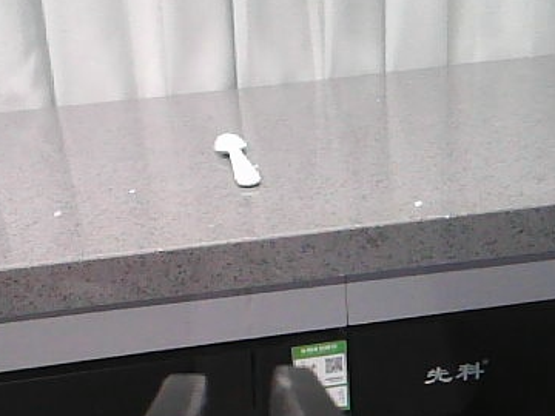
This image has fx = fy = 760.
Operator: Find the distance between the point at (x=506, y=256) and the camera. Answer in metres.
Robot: 0.599 m
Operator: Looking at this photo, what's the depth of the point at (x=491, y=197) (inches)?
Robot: 24.1 in
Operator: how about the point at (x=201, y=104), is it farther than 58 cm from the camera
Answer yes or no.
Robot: Yes
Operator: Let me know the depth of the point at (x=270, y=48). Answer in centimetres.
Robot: 116.6 cm
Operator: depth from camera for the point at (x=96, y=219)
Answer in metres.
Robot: 0.633 m
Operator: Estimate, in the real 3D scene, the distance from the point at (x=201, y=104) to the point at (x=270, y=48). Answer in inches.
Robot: 6.4 in
